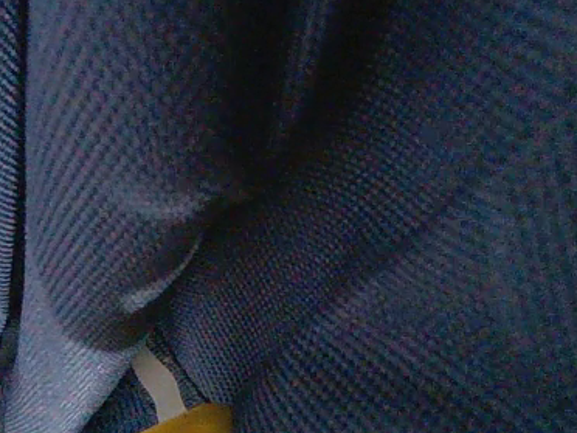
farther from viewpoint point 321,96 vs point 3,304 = Point 3,304.
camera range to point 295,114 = 6.6 cm.
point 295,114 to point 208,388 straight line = 4.6 cm.
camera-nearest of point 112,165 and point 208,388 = Point 112,165.
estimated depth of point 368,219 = 6.5 cm.
